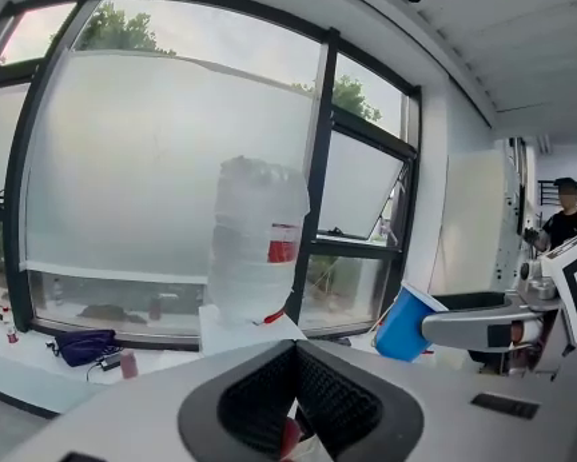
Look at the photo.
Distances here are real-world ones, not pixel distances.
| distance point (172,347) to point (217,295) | 77.6 cm |
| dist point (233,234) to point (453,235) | 140.3 cm |
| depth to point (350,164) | 131.7 cm |
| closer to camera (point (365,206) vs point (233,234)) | point (233,234) |
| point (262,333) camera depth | 52.8 cm |
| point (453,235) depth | 112.2 cm |
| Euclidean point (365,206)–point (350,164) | 32.2 cm |
